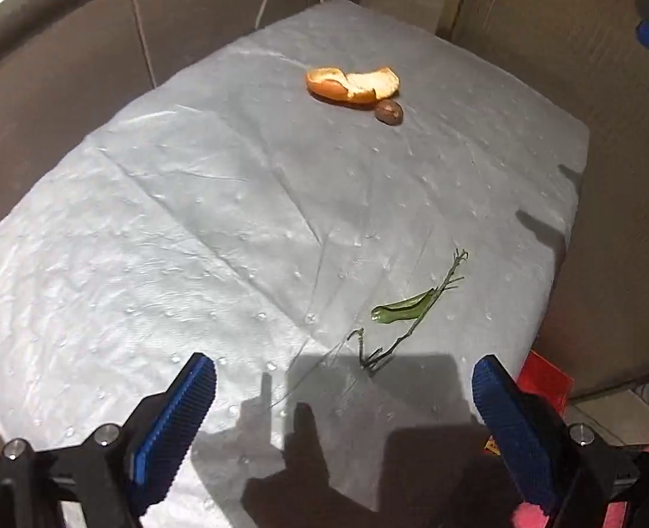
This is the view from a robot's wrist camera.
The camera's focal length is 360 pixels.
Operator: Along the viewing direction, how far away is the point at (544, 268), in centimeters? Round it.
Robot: 23
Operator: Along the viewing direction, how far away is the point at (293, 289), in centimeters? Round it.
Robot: 21
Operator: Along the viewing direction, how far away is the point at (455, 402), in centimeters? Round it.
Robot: 19
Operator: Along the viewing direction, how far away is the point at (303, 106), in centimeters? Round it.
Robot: 29
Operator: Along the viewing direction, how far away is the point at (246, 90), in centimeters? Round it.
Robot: 30
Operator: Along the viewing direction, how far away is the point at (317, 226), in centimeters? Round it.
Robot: 23
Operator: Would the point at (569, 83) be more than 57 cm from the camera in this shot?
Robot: Nope.
